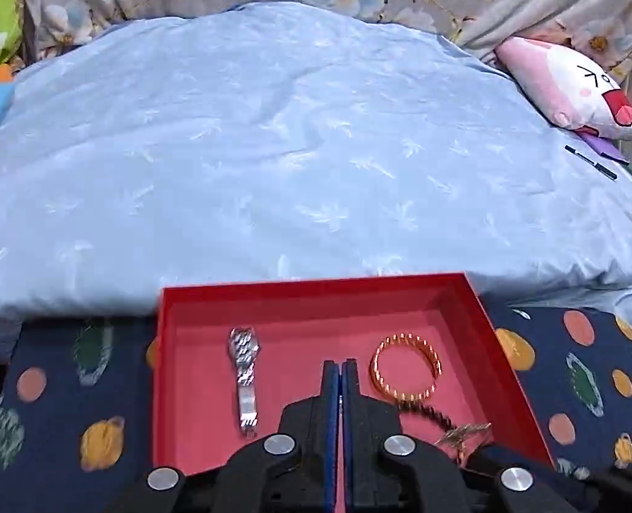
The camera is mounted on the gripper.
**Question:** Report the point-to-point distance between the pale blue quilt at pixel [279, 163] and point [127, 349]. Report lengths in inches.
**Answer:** Around 9.4 in.

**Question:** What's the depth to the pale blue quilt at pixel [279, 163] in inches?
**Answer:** Around 15.4 in.

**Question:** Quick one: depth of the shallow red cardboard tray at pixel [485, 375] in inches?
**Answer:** Around 10.3 in.

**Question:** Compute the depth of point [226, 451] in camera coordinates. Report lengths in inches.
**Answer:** Around 8.7 in.

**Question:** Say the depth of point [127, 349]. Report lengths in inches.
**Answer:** Around 10.4 in.

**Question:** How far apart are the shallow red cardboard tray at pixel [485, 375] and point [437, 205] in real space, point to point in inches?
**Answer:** Around 7.6 in.

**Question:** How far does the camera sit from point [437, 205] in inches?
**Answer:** Around 15.1 in.

